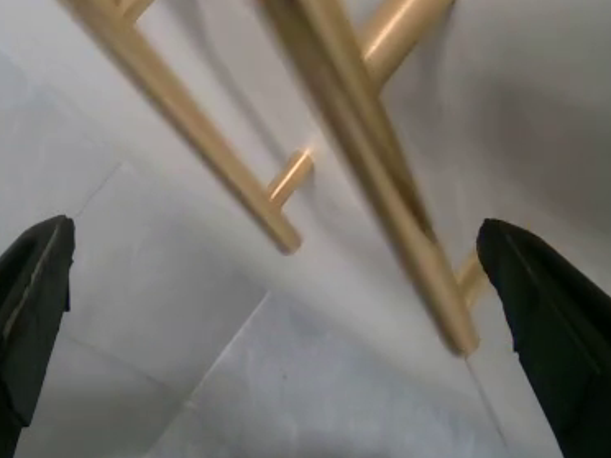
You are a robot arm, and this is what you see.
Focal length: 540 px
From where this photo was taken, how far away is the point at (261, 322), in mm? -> ~865 millimetres.
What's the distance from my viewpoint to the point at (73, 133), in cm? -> ~62.6 centimetres.
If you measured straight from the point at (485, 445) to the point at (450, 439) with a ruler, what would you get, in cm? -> ~4.0 centimetres.
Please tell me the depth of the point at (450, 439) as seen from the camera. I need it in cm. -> ~68.6 centimetres.
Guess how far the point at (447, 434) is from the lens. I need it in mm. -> ~688 millimetres.
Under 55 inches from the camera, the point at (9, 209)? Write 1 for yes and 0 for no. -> 1
